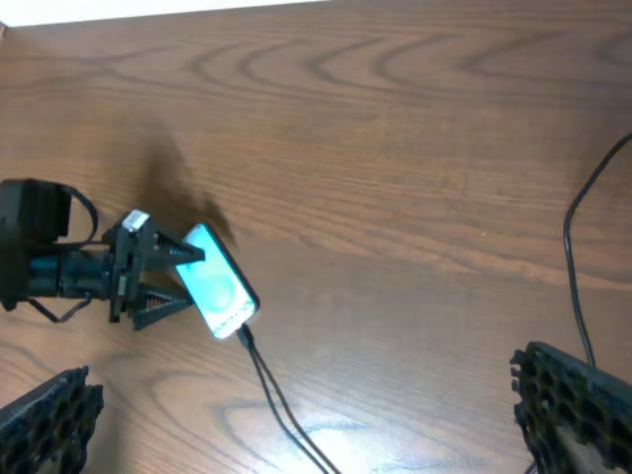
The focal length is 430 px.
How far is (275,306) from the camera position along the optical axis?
0.520 metres

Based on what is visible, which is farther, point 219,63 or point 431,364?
point 219,63

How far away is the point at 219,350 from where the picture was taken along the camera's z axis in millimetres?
529

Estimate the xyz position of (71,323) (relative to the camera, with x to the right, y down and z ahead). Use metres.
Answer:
(-0.363, 0.128, 0.610)

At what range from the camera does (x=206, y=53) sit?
64.7 centimetres

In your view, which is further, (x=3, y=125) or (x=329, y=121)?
(x=3, y=125)

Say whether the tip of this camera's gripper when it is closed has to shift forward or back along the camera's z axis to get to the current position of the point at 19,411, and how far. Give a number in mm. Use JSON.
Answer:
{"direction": "back", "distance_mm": 23}

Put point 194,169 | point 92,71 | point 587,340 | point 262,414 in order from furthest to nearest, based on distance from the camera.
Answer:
point 92,71, point 194,169, point 262,414, point 587,340

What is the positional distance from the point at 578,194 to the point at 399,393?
10.78 inches

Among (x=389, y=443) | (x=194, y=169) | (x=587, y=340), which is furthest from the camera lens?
(x=194, y=169)

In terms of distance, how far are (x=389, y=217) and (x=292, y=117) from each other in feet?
0.633

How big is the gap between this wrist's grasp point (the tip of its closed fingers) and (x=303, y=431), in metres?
0.424

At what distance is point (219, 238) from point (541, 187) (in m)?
0.381

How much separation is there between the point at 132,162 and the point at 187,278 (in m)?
0.235

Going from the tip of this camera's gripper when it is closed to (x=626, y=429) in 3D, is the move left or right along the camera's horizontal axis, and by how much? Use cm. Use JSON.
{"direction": "right", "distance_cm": 5.3}

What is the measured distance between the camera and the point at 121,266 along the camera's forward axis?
0.443 m

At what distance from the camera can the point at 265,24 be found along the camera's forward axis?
24.60 inches

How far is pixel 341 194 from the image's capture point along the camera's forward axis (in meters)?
0.528

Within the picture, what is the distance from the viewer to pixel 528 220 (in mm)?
458

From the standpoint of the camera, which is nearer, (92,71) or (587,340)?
(587,340)

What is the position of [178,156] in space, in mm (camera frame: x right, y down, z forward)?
(-204, -119, 618)

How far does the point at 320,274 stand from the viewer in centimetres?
51.2

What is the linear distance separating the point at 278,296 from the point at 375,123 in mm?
246

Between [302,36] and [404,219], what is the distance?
306 millimetres

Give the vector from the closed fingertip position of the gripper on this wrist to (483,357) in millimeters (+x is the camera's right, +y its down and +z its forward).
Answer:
(175, 87, 346)

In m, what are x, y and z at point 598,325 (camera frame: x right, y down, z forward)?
(0.266, 0.084, 0.419)

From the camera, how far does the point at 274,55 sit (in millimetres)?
607
